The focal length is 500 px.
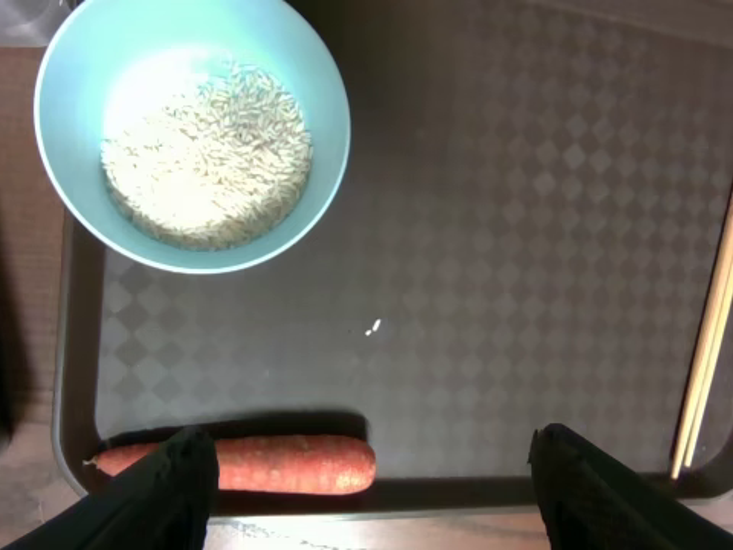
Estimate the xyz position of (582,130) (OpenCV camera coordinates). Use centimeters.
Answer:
(12.5, -8.3, 28.4)

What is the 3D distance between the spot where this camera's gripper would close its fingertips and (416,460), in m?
0.193

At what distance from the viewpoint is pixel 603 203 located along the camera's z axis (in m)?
0.290

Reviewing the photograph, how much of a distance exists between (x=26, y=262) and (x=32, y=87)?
0.079 m

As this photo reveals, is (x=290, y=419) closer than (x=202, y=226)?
No

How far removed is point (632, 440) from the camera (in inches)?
11.97

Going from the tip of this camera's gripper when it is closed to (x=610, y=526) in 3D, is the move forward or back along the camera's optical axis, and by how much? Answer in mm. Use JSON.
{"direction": "back", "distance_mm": 33}

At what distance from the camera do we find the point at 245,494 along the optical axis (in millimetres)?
243

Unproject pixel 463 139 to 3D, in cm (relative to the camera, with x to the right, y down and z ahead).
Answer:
(5.3, -7.3, 26.9)

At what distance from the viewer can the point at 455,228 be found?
271mm

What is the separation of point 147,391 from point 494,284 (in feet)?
0.619

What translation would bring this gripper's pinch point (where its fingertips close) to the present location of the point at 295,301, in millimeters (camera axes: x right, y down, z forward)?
(-36, -20, 159)

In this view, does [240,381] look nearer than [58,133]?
No

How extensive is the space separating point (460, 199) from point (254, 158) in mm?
111

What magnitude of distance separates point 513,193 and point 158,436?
0.226m

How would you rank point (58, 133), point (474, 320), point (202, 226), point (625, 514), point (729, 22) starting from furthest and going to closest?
1. point (729, 22)
2. point (474, 320)
3. point (202, 226)
4. point (58, 133)
5. point (625, 514)

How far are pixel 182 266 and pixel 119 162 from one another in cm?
6.1

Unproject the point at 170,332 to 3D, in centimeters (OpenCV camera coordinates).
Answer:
(-9.5, 2.8, 24.2)

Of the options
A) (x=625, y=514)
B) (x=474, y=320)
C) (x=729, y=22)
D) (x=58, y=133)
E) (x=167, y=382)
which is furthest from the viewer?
(x=729, y=22)

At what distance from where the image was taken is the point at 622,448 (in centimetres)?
30.3

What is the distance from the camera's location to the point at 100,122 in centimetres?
21.8

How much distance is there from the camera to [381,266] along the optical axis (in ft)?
0.862

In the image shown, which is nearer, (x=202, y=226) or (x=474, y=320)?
(x=202, y=226)

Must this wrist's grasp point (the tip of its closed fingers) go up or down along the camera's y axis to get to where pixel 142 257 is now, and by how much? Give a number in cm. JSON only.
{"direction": "up", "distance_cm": 4.1}

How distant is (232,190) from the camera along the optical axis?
228 millimetres

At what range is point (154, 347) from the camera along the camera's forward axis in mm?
241

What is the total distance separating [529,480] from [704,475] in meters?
0.123
